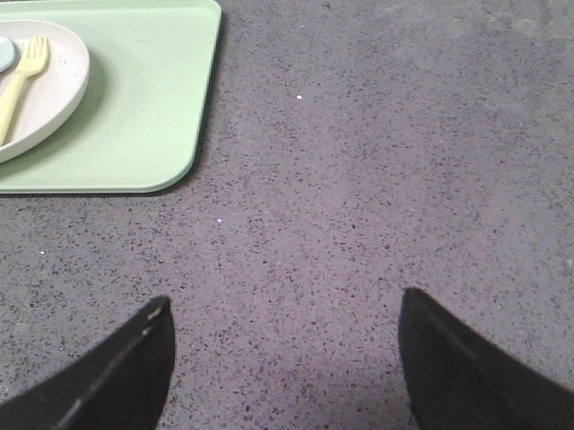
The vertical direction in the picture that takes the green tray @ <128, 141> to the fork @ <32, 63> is up.
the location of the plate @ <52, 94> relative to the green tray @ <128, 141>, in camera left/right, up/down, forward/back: 7.9 cm left, 4.6 cm up and 3.4 cm forward
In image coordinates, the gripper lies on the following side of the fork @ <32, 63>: right.
